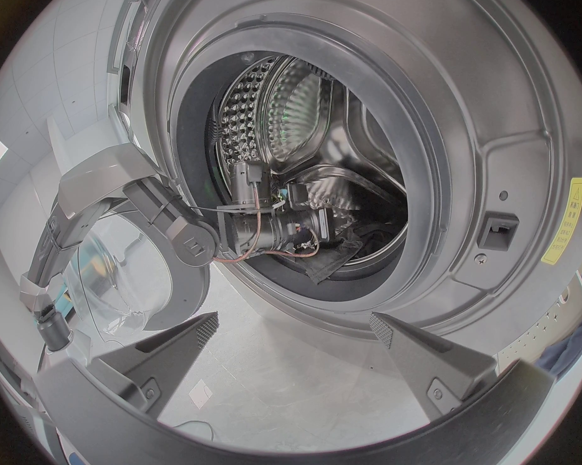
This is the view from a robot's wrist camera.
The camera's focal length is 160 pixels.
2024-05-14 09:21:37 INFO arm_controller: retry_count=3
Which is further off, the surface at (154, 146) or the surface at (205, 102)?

the surface at (154, 146)

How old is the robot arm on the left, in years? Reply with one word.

Unknown

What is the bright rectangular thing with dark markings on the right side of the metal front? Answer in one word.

Sticker

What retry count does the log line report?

The log line reports a retry count of 3.

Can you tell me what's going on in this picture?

A robot arm is reaching into the open drum of a front-loading washing machine, seen through a wide-angle camera with two gripper fingers at the bottom.

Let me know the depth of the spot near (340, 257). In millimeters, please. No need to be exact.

269 mm

